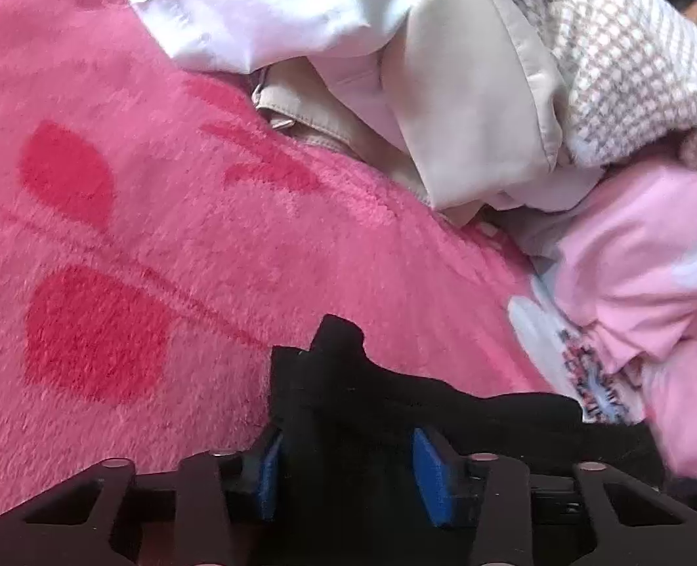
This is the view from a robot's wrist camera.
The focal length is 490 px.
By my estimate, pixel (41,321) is 0.12 m from the camera.
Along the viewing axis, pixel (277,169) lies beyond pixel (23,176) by 0.11 m.
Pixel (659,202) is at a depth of 0.34 m.
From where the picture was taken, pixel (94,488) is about 0.08 m away.
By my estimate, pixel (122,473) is 0.09 m from the camera.
